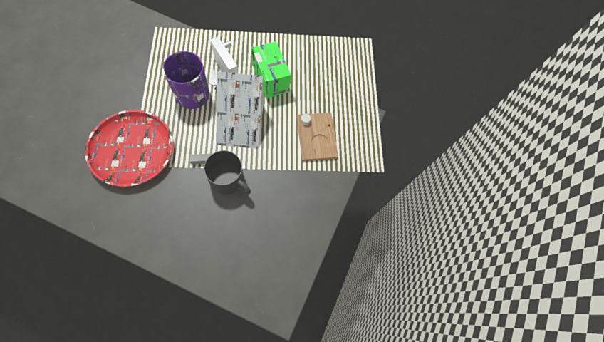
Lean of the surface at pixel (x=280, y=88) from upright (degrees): 0°
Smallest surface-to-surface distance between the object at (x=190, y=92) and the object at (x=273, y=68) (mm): 125 mm
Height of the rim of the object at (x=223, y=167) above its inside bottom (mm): 60 mm
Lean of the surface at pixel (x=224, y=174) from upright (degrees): 90°
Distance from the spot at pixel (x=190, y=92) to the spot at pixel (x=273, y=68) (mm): 203 mm
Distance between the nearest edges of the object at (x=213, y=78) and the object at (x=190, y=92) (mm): 10 mm
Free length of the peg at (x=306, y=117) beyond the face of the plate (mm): 15 mm
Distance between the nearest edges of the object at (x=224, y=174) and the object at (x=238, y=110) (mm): 41 mm
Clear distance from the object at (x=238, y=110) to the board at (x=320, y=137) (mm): 85 mm
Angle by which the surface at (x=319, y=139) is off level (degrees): 2°
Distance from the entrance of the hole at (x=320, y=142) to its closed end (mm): 4 mm
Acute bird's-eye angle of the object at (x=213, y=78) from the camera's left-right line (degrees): 60°
